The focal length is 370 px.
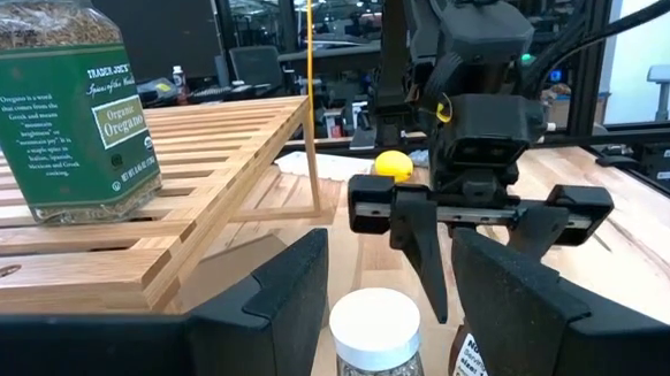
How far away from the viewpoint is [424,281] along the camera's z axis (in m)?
0.249

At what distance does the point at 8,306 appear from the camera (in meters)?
0.124

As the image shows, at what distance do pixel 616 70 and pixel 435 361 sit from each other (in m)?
3.068

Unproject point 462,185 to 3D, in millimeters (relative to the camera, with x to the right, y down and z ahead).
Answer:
(93, -2, 269)

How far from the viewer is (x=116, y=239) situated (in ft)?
0.484

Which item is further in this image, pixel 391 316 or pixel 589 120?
pixel 589 120

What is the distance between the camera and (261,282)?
0.072 meters

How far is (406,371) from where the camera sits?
7.19 inches

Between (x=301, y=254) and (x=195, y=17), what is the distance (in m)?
2.967

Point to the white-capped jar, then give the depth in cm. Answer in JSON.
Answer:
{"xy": [374, 324], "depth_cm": 18.4}

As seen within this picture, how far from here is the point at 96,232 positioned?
0.512 feet

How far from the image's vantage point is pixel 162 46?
2661 mm

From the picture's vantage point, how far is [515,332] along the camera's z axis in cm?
6.9

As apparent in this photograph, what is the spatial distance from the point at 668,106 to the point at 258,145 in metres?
1.928

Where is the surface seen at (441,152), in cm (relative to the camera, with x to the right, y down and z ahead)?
(7.9, -2.6, 27.4)

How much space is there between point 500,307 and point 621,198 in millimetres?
550

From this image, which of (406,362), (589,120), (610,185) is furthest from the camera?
(589,120)

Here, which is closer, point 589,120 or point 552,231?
point 552,231
